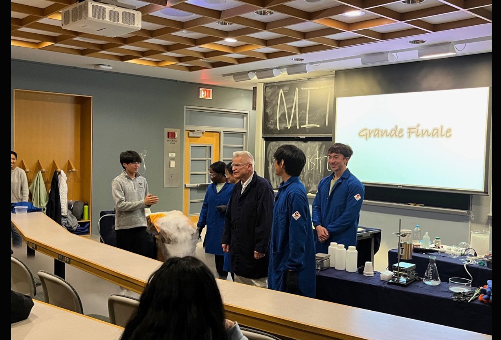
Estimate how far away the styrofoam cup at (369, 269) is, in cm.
330.3
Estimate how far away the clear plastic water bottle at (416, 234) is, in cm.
464.1
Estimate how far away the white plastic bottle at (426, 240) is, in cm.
429.7
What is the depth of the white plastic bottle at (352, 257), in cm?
342.2
